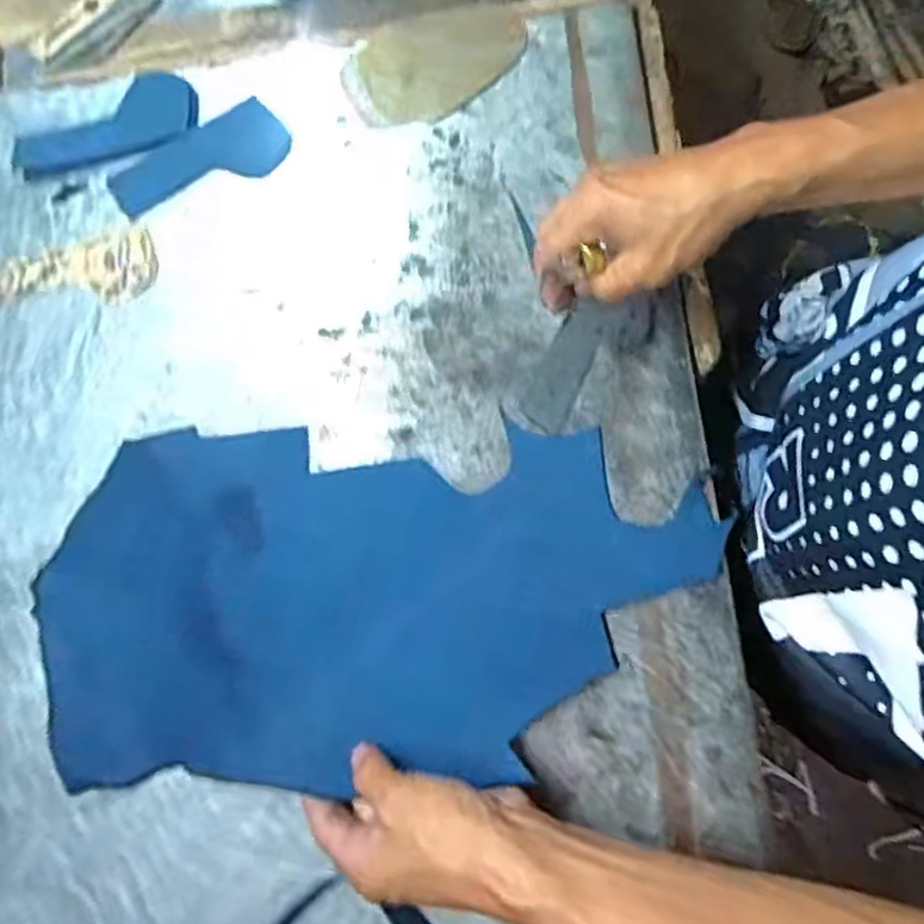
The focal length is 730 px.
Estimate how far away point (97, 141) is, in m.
0.547
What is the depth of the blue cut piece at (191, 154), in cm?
55.0
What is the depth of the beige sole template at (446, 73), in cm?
56.7
